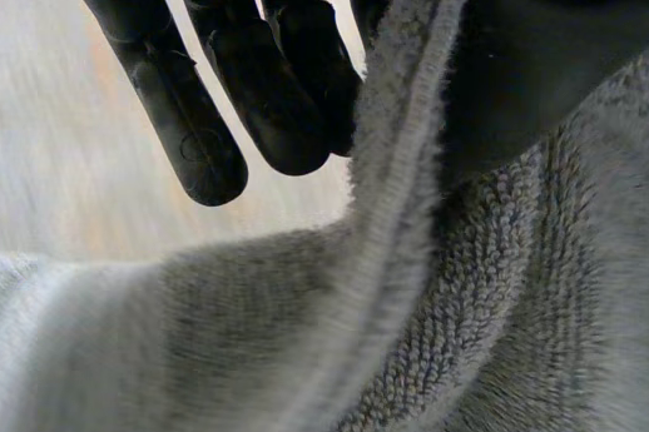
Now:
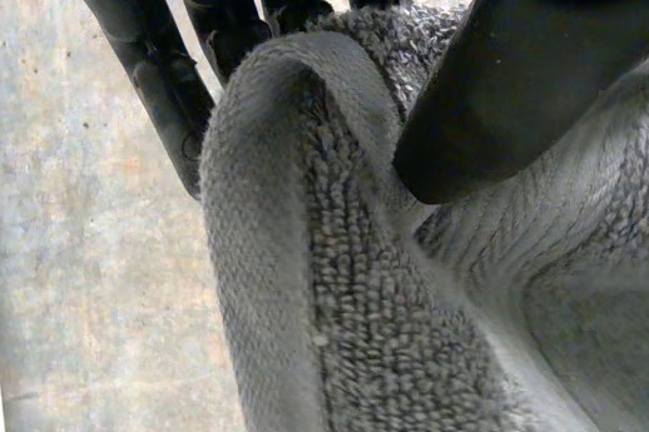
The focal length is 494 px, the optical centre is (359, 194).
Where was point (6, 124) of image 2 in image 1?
out of view
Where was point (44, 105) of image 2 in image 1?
out of view
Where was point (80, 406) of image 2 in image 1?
out of view
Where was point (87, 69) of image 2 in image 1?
[19, 114]
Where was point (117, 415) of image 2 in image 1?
out of view
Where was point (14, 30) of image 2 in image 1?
out of view
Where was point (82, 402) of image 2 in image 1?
out of view
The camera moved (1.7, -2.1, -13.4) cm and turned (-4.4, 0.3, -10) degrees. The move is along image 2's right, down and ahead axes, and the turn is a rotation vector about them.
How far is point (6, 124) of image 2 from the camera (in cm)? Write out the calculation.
In image 1: out of view, so can't triangulate
Depth ≈ 60.8 cm
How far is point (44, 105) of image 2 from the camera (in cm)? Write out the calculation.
In image 1: out of view, so can't triangulate
Depth ≈ 61.9 cm
